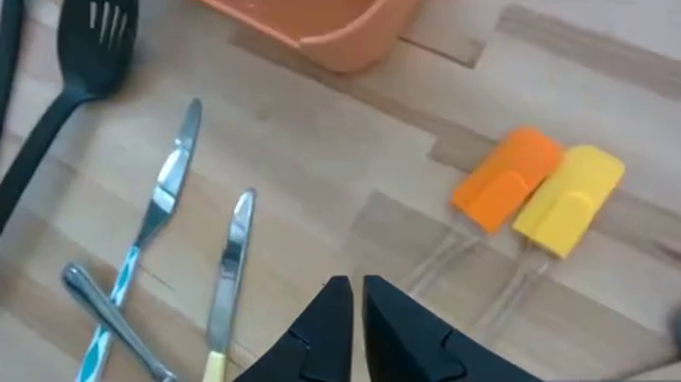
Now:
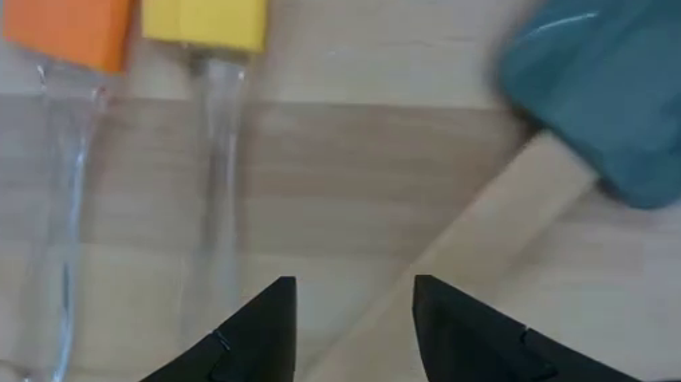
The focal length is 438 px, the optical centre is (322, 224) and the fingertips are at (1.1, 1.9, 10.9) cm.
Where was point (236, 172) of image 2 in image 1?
[520, 299]
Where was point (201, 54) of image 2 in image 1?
[535, 245]
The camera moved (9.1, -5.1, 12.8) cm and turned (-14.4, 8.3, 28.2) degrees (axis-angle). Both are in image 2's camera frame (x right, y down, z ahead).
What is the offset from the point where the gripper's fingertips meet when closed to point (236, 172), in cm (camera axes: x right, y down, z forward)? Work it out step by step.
Match in image 1: (520, 299)
Lens distortion: small
With the camera's turn undone = (520, 299) rotated by (14.4, -8.3, -28.2) degrees = (437, 108)
Parallax in x = 437 - 236 = 201 px
Pixels from centre = 437 - 322 = 115 px
Depth = (focal length * move right - pixels from centre * move ahead) / parallax = (438 * 9.1 - 115 * 12.8) / 201 = (3985.8 - 1472) / 201 = 2513.8 / 201 = 12.5 cm
Right of the camera = (x - centre x) * depth / focal length = (236 - 322) * 12.5 / 438 = -2.5 cm
Down from the camera = (y - centre y) * depth / focal length = (172 - 224) * 12.5 / 438 = -1.5 cm
Offset = (right, down, depth) - fingertips = (-2.5, -1.5, 12.5) - (1.1, 1.9, 10.9) = (-3.6, -3.4, 1.6) cm
If I closed now, would that point be between the fingertips? no
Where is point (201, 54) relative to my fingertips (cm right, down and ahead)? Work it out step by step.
Match in image 1: (535, 245)
Lens distortion: small
With the camera's turn undone = (535, 245) rotated by (14.4, -8.3, -28.2) degrees = (430, 52)
Parallax in x = 430 - 201 = 229 px
Pixels from centre = 430 - 322 = 108 px
Depth = (focal length * move right - pixels from centre * move ahead) / parallax = (438 * 9.1 - 108 * 12.8) / 229 = (3985.8 - 1382.4) / 229 = 2603.4 / 229 = 11.4 cm
Right of the camera = (x - centre x) * depth / focal length = (201 - 322) * 11.4 / 438 = -3.1 cm
Down from the camera = (y - centre y) * depth / focal length = (54 - 224) * 11.4 / 438 = -4.4 cm
Offset = (right, down, depth) - fingertips = (-3.1, -4.4, 11.4) - (1.1, 1.9, 10.9) = (-4.2, -6.3, 0.5) cm
If I closed now, would that point be between the fingertips? no
